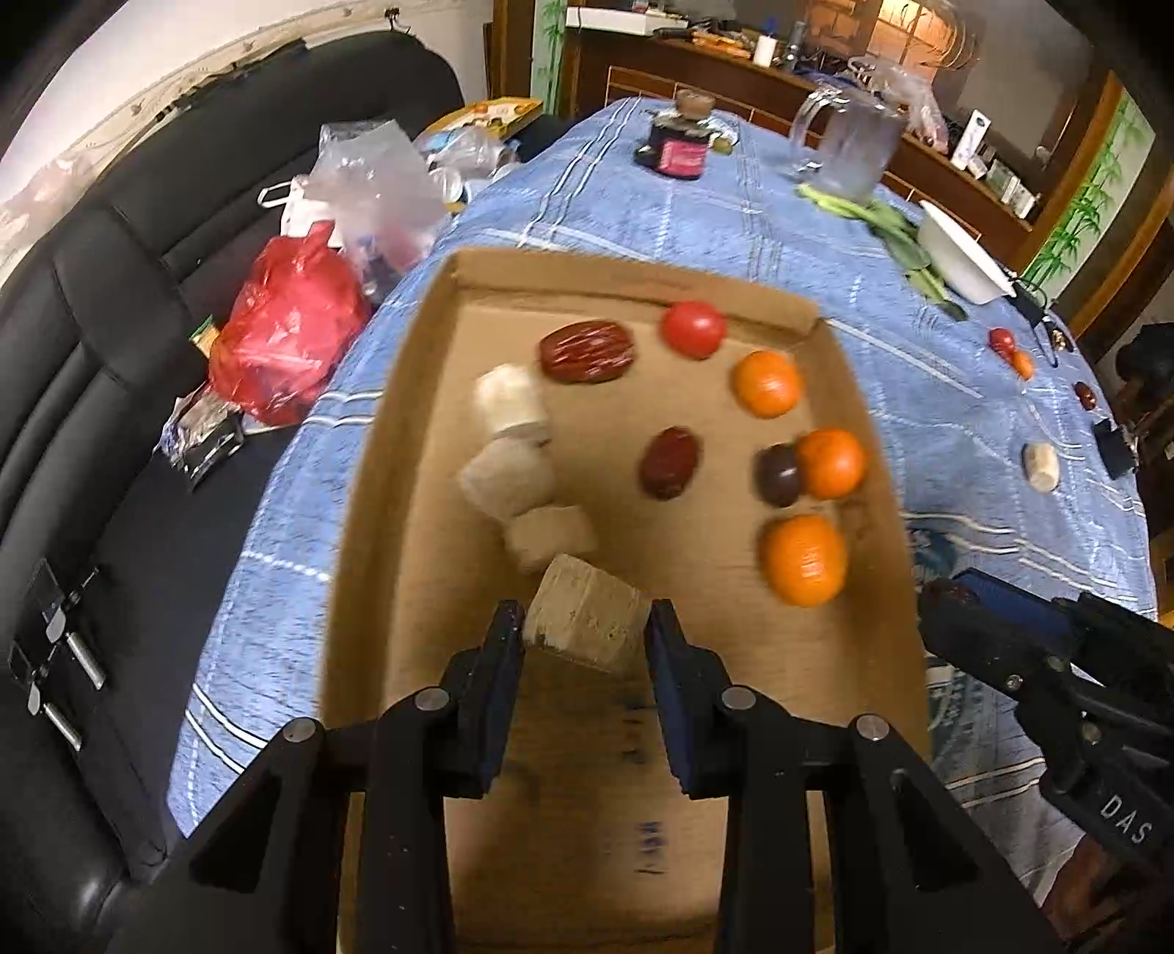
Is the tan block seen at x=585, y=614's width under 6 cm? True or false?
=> true
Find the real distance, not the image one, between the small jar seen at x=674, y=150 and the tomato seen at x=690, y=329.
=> approximately 25.3 cm
